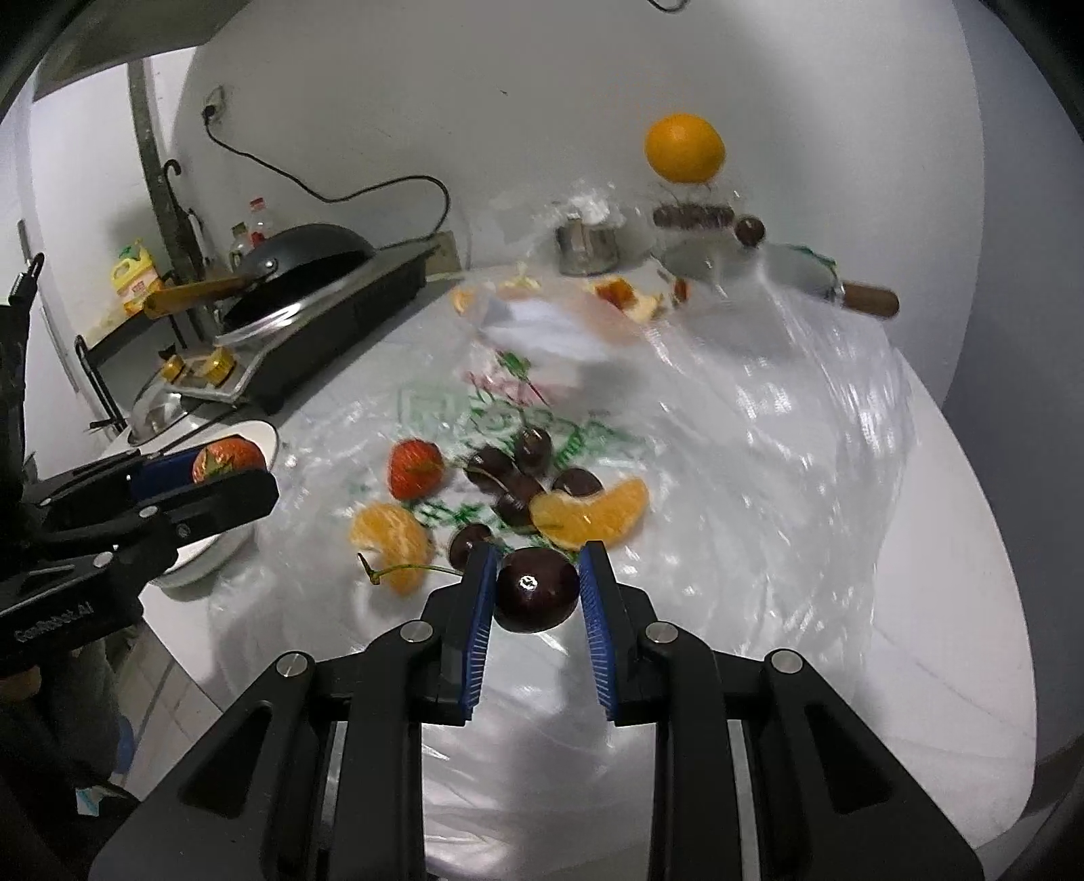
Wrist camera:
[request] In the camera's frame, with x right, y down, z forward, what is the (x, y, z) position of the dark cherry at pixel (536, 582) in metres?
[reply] (0.000, 0.039, 0.112)
